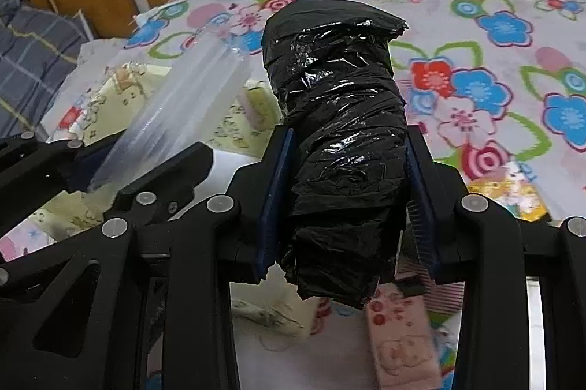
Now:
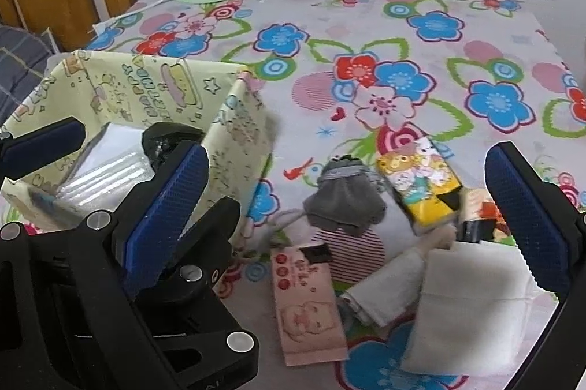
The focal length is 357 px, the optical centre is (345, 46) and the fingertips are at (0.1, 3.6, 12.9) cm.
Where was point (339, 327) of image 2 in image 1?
[434, 358]
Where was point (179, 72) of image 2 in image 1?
[259, 96]
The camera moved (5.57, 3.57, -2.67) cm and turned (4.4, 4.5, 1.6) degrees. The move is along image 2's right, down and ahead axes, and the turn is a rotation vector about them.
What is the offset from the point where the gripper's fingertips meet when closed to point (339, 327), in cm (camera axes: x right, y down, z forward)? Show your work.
Same point in image 1: (434, 358)
Lens distortion: too large to triangulate
Depth by eye ≈ 17.4 cm
Right of the camera ≈ -0.4 cm
Down from the camera ≈ 17.9 cm
From the fingertips = (right, down, depth) − fingertips = (-0.4, 17.9, 17.4) − (0.1, 3.6, 12.9) = (-0.5, 14.3, 4.5) cm
Between the fingers? no
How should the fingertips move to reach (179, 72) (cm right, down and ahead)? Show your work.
Same point in image 1: (259, 96)
Lens distortion: significant, but it mostly cancels in the depth
With the camera's turn undone = (259, 96) rotated by (-4.4, -4.5, -1.6) degrees = (229, 129)
Shift in y = 129 − 72 = 57 px
Pixels from centre = 129 − 46 = 83 px
Depth = (focal length × move down − pixels from centre × move ahead) ÷ shift = (357 × 3.57 − 83 × (-2.67)) ÷ 57 = (1274.49 − (-221.61)) ÷ 57 = 1496.1 ÷ 57 = 26.2 cm
Right of the camera ≈ -13.3 cm
Down from the camera ≈ 2.1 cm
From the fingertips = (right, down, depth) − fingertips = (-13.3, 2.1, 26.2) − (0.1, 3.6, 12.9) = (-13.4, -1.5, 13.3) cm
Between the fingers? no
